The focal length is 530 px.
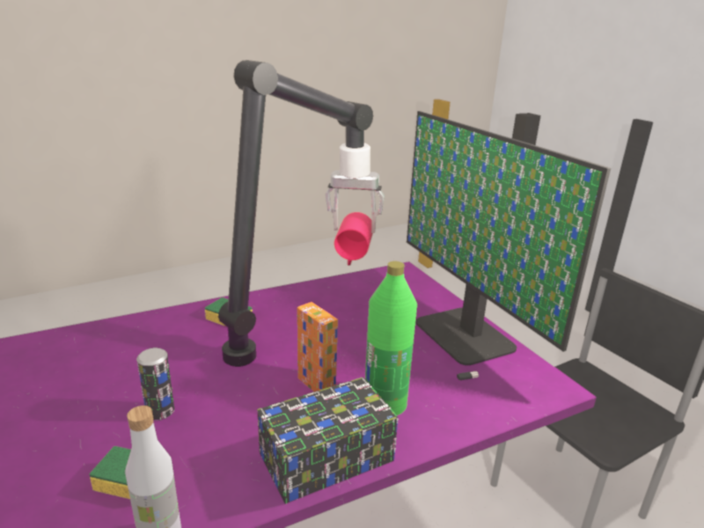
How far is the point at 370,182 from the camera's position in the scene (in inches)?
49.33

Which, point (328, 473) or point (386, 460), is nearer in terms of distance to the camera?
point (328, 473)

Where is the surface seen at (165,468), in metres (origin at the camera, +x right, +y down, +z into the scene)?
(-0.255, 0.279, 0.722)

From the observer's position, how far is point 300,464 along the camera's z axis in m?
0.829

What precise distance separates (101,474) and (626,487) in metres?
2.007

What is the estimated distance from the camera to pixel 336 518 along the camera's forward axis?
191.3 centimetres

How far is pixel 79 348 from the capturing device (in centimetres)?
121.7

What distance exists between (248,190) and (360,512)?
4.602 feet

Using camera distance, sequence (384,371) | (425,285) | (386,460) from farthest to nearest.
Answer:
(425,285)
(384,371)
(386,460)

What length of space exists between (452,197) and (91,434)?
0.907 m

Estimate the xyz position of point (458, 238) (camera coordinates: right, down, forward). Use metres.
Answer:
(0.256, -0.060, 1.269)

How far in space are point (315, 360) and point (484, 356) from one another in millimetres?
411

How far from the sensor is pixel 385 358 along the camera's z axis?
98.5 cm

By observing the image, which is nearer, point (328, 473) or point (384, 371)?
point (328, 473)

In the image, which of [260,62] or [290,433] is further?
[260,62]

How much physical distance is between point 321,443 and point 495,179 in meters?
0.647

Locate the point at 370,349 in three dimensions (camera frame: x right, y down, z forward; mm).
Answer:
(36, 162, 1000)

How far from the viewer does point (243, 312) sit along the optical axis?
1.125 metres

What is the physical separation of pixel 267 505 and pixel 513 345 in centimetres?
70.1

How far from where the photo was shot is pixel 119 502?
0.840 m

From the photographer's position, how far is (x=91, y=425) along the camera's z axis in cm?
99.3

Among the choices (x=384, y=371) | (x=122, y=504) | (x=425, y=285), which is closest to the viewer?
(x=122, y=504)

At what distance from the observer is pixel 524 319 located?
43.54 inches
